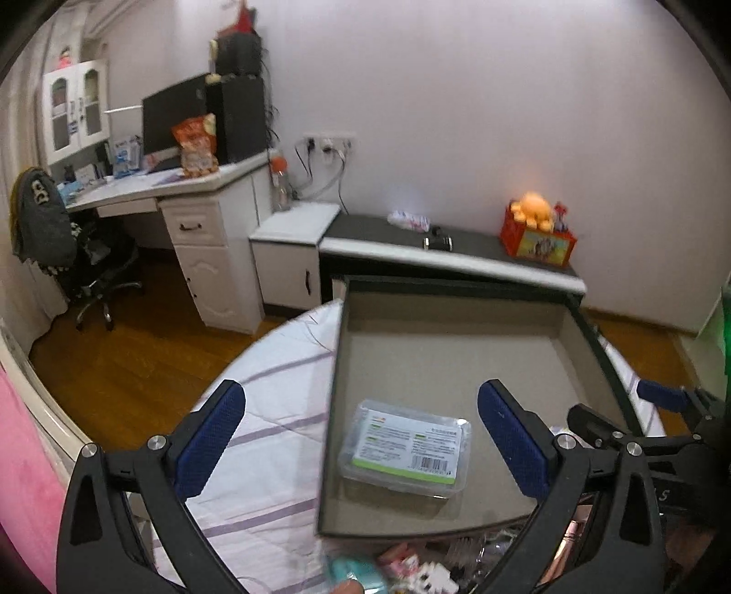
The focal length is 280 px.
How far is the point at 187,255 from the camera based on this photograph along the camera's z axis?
994 millimetres

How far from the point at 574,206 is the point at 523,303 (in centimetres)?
128.5

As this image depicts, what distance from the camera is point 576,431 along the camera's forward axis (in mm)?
122

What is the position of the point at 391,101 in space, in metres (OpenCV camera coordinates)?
(0.138, -0.861, 0.984)

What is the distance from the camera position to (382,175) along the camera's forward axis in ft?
3.982

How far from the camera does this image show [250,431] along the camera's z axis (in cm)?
20.9

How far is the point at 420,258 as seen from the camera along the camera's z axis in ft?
3.391

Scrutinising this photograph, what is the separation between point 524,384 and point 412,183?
1.154 metres

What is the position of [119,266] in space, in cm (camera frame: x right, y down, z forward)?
(-146.9, -21.6, 124.5)

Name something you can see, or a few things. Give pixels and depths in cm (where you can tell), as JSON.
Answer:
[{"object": "white desk", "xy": [201, 215], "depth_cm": 86.9}, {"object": "green-edged label", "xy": [407, 450], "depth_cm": 17.3}, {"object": "office chair", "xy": [92, 270]}, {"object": "striped tablecloth", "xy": [274, 411], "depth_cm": 22.7}]

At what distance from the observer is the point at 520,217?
3.317 feet

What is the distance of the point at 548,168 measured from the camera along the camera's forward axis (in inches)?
39.38

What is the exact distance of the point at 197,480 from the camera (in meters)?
0.062

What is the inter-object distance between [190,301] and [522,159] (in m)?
1.872

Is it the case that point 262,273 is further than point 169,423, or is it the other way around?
point 262,273

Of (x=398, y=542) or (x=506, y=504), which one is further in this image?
(x=506, y=504)

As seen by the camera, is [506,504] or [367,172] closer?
[506,504]

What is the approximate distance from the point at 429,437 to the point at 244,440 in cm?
14.9
